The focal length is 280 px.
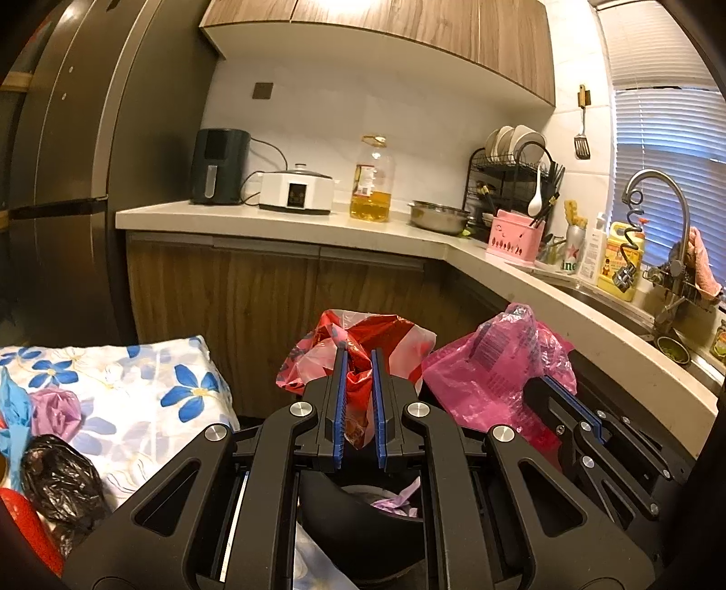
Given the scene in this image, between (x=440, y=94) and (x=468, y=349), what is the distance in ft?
4.551

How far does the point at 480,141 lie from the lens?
3.849 feet

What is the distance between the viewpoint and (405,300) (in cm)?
79.1

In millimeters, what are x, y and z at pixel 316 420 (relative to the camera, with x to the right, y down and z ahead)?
(-13, 41, 78)

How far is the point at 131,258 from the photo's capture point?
2.023 feet

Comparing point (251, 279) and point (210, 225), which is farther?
point (251, 279)

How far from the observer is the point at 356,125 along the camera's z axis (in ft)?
3.570

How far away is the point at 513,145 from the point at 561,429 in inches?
44.00

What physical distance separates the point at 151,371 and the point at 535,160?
1.330 meters

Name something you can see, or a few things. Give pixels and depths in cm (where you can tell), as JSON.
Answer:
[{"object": "tabletop", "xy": [136, 386], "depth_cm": 25.2}, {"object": "red bag", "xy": [363, 336]}]

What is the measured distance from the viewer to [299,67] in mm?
948

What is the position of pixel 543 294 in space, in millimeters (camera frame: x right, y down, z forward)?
(286, 9, 361)

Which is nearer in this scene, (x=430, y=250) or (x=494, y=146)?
(x=430, y=250)

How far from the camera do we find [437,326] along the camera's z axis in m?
0.778

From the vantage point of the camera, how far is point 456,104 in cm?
109.2

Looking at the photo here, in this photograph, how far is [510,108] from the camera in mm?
1034

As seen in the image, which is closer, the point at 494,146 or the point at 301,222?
the point at 301,222

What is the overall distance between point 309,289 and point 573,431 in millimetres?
695
